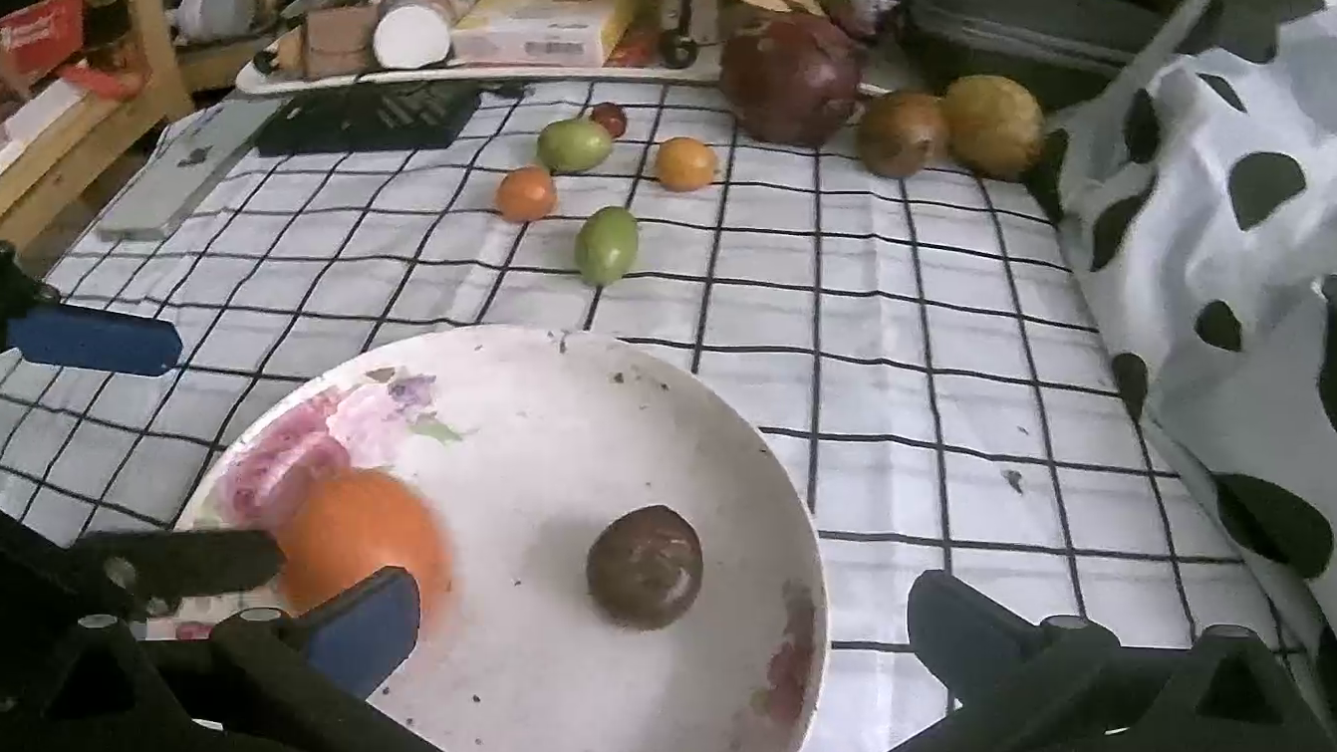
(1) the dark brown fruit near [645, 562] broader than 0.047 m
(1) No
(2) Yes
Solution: (1)
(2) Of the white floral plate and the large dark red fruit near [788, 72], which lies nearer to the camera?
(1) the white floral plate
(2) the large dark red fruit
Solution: (1)
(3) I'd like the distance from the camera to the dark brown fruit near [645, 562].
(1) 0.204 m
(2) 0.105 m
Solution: (1)
